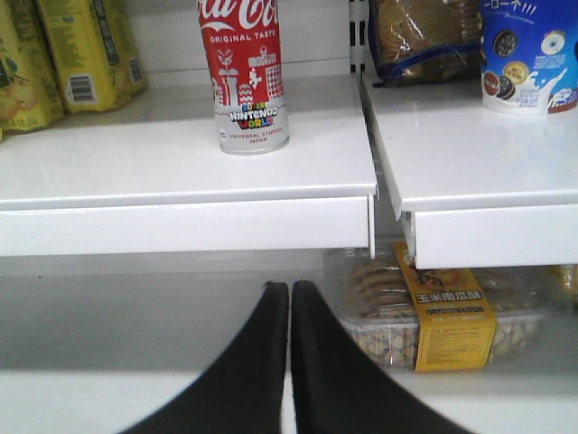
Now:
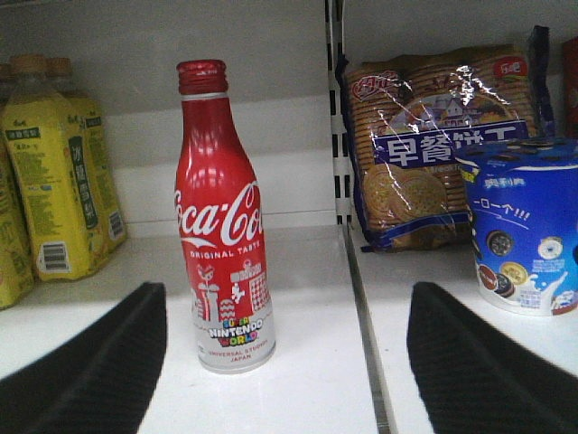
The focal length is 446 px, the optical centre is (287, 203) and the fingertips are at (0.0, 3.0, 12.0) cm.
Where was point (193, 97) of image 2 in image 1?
out of view
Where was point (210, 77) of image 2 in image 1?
out of view
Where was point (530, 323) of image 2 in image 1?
[526, 122]
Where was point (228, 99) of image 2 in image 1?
out of view
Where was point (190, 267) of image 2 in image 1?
[210, 53]
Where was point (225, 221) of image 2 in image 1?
[242, 3]
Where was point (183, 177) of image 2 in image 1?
out of view
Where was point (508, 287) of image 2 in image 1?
[509, 89]
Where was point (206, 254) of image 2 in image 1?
[225, 38]
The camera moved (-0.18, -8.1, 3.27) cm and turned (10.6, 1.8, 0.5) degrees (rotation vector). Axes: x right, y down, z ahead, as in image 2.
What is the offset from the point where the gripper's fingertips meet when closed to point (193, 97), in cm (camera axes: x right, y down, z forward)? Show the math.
Match in image 1: out of view, so can't triangulate
Depth ~ 24.5 cm
Right of the camera = (x - centre x) * depth / focal length = (193 - 287) * 24.5 / 446 = -5.2 cm
Down from the camera = (y - centre y) * depth / focal length = (97 - 203) * 24.5 / 446 = -5.8 cm
From the fingertips = (right, down, depth) - fingertips = (-5.2, -5.8, 24.5) - (0.0, 3.0, 12.0) = (-5.2, -8.8, 12.5) cm
Is that point where the fingertips would close? no
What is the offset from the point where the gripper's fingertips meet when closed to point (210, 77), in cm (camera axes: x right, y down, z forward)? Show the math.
Match in image 1: out of view, so can't triangulate
Depth ~ 24.4 cm
Right of the camera = (x - centre x) * depth / focal length = (210 - 287) * 24.4 / 446 = -4.2 cm
Down from the camera = (y - centre y) * depth / focal length = (77 - 203) * 24.4 / 446 = -6.9 cm
From the fingertips = (right, down, depth) - fingertips = (-4.2, -6.9, 24.4) - (0.0, 3.0, 12.0) = (-4.2, -9.9, 12.4) cm
Is that point where the fingertips would close? no
